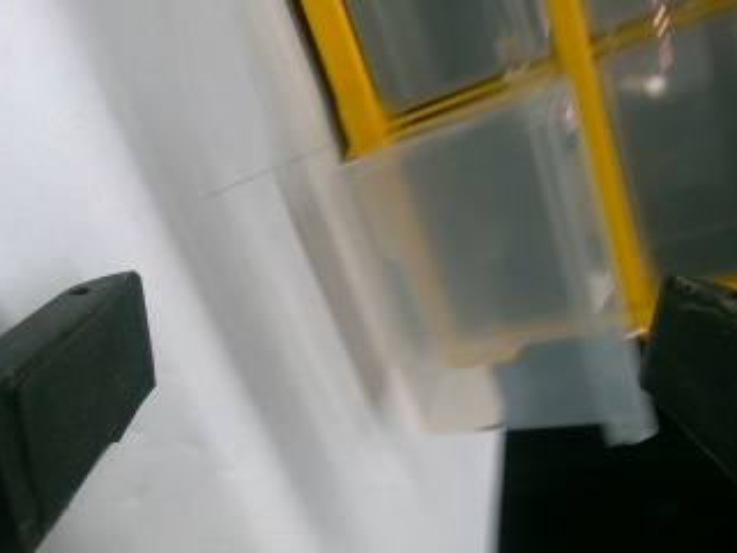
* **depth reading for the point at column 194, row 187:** 14.5 cm
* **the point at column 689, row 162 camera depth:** 23.6 cm
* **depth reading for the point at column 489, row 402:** 18.7 cm
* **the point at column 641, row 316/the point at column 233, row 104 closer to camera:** the point at column 233, row 104
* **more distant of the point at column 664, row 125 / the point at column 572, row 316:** the point at column 664, row 125
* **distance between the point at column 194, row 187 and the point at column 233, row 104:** 4.5 cm
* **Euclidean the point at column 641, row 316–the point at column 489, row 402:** 10.4 cm
